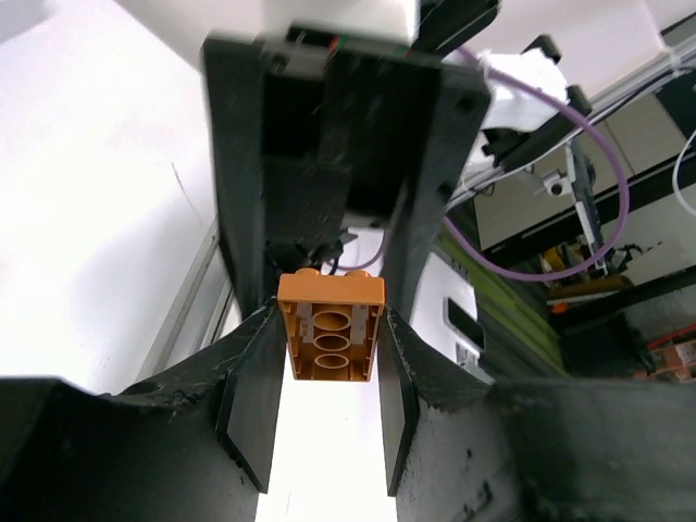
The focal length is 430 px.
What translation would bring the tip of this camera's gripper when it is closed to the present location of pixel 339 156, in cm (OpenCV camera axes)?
(0.3, -6.4, 3.8)

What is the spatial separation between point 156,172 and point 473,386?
1.875 feet

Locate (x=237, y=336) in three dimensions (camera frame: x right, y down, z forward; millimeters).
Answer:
(-28, 18, 107)

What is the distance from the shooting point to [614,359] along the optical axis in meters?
3.616

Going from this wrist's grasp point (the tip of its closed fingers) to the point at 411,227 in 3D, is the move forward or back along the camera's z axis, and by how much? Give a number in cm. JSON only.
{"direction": "forward", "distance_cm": 2.2}

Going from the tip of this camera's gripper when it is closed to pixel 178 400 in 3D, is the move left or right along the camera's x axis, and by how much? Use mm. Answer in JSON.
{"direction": "left", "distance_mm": 19}

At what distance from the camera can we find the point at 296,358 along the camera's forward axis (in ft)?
0.545

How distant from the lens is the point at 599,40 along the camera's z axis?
2.232 feet

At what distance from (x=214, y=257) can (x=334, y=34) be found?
0.455 metres

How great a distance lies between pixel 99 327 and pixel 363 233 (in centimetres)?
51.5

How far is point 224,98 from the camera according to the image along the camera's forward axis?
0.149 metres

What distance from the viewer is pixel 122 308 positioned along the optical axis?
450mm

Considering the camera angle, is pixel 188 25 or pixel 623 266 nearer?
pixel 188 25

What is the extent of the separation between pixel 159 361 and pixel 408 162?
0.384 meters

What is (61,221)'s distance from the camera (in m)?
0.443

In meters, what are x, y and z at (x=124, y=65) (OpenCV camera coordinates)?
(-0.315, -0.281, 0.596)

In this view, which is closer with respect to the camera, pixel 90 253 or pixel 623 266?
pixel 90 253

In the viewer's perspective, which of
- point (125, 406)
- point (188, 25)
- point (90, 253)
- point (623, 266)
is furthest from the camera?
point (623, 266)

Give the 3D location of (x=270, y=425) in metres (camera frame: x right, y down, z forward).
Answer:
(-0.021, 0.043, 0.114)

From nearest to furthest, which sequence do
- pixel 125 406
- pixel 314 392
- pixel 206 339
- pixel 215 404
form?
1. pixel 125 406
2. pixel 215 404
3. pixel 206 339
4. pixel 314 392

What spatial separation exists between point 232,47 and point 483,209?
4.319m

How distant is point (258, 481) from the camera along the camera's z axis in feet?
0.329

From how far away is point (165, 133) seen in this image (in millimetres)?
596

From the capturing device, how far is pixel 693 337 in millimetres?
3280

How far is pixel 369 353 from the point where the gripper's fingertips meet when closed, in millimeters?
27

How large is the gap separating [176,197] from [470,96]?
49.1 centimetres
